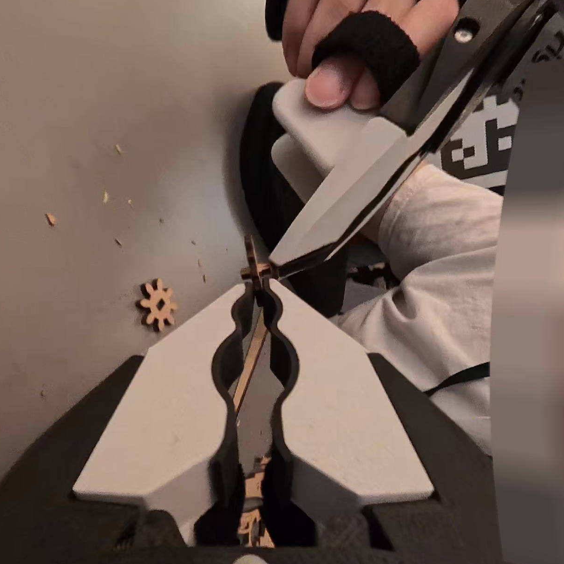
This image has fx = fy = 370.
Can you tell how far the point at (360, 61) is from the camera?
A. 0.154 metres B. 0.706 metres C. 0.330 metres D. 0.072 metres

A

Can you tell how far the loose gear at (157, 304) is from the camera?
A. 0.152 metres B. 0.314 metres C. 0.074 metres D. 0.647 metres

A

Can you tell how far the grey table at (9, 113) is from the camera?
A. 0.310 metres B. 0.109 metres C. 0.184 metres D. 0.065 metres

B

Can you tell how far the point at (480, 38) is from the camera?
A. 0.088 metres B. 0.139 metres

B

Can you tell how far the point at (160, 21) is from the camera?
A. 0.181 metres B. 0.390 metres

A

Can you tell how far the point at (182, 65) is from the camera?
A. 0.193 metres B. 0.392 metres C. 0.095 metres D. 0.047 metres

A

